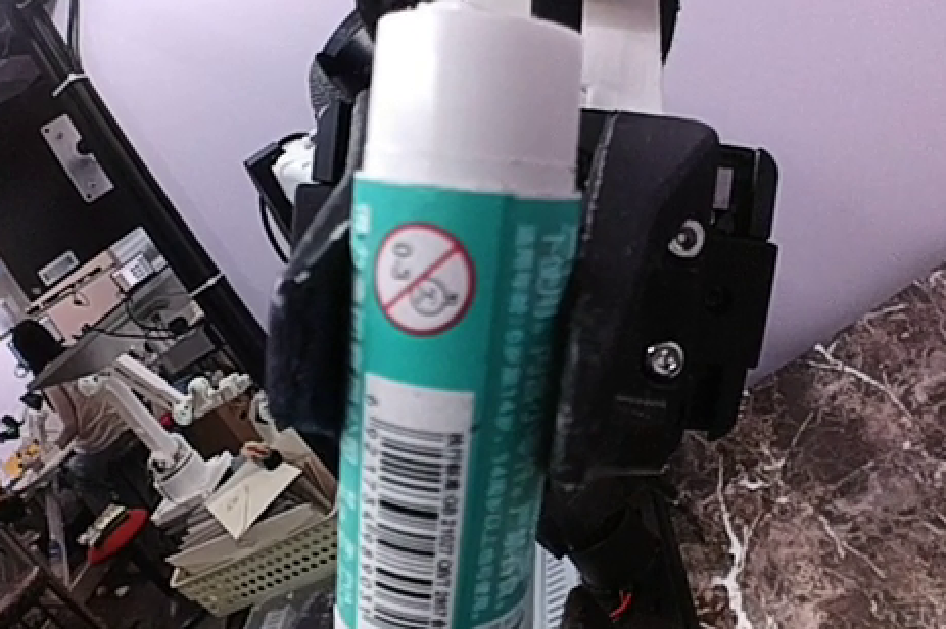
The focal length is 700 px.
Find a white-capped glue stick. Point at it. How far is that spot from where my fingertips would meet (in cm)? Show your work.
Where the fingertips would meet: at (451, 617), depth ≈ 9.4 cm
White-capped glue stick: at (464, 188), depth ≈ 6.1 cm
Ahead = object depth - fingertip depth = 6.1 - 9.4 = -3.3 cm
Right of the fingertips ≈ 0.1 cm
Down from the fingertips ≈ -5.8 cm
Distance = √(ahead² + right² + down²) = √((-3.3)² + 0.1² + (-5.8)²) = 6.7 cm
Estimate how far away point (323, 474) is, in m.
0.803
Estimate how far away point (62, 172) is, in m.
0.742
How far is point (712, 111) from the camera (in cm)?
59.5
